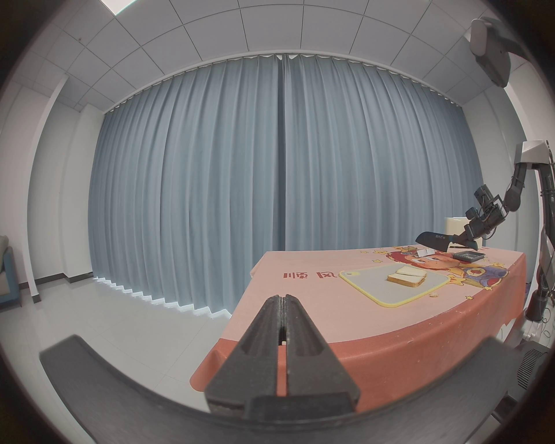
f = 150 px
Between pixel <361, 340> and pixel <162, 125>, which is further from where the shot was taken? Pixel <162, 125>.
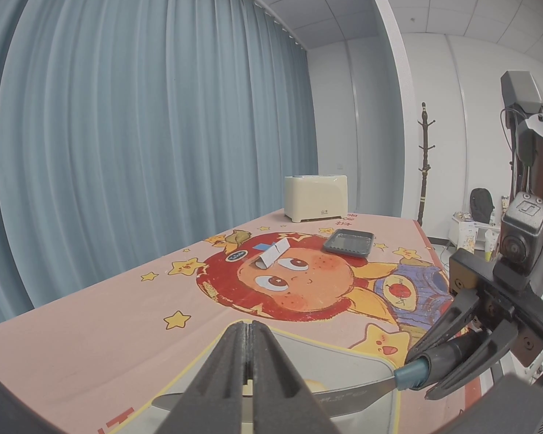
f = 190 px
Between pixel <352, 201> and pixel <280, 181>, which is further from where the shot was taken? Pixel <352, 201>.
